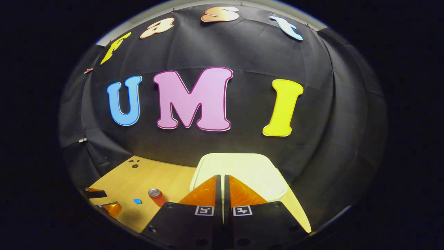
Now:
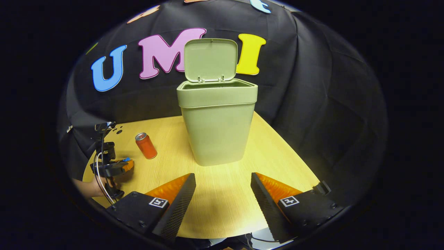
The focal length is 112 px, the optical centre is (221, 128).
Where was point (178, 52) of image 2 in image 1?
[199, 104]
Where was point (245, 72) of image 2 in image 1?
[276, 134]
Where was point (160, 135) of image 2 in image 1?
[174, 188]
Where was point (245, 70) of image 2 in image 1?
[275, 132]
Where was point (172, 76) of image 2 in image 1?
[192, 131]
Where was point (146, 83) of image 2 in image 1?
[164, 132]
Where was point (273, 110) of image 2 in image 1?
[298, 169]
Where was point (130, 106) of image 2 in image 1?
[148, 147]
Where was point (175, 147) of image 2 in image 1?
hidden
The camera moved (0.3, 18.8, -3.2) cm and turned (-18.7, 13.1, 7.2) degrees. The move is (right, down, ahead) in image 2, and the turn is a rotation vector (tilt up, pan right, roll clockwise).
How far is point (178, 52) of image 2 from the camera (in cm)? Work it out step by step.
In image 1: (199, 104)
Lens distortion: too large to triangulate
Estimated depth: about 39.3 cm
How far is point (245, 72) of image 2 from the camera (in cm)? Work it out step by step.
In image 1: (276, 134)
Lens distortion: too large to triangulate
Estimated depth: about 54.6 cm
